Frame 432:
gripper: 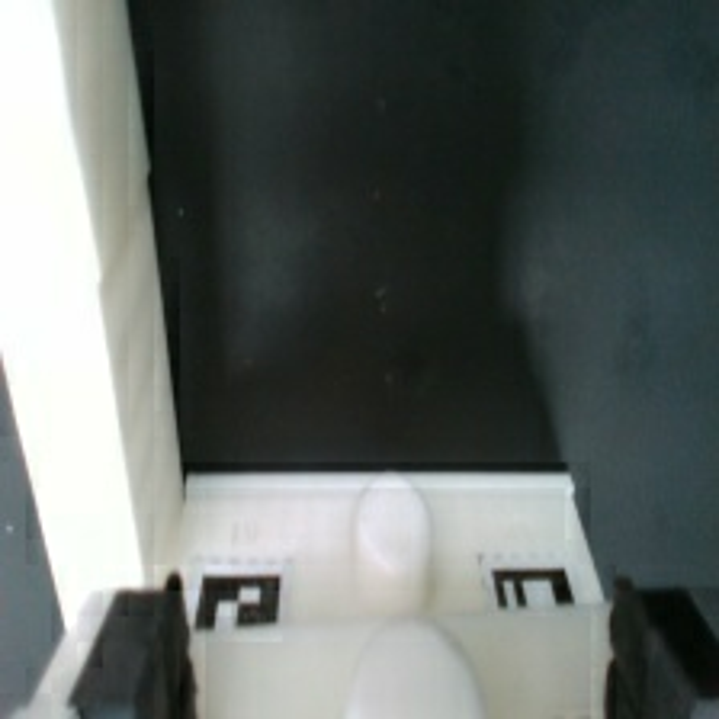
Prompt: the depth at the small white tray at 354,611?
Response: approximately 11.1 centimeters

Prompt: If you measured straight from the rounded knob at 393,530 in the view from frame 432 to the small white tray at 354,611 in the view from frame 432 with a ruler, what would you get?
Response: approximately 1.3 centimeters

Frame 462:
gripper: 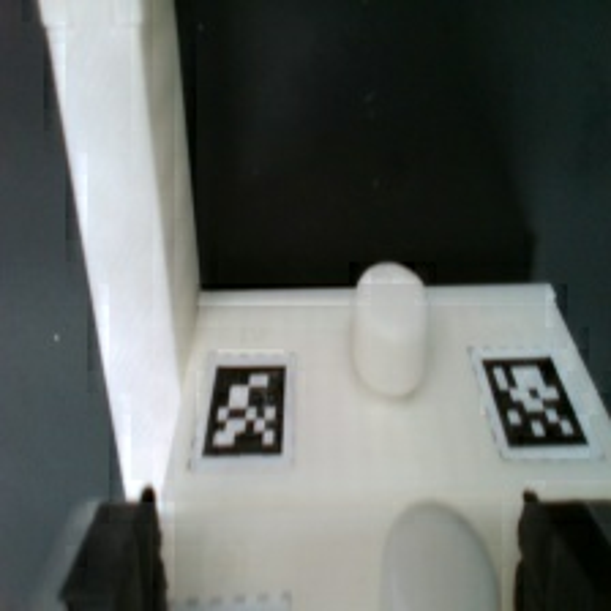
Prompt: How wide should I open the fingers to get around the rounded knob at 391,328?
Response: approximately 2.0 centimeters

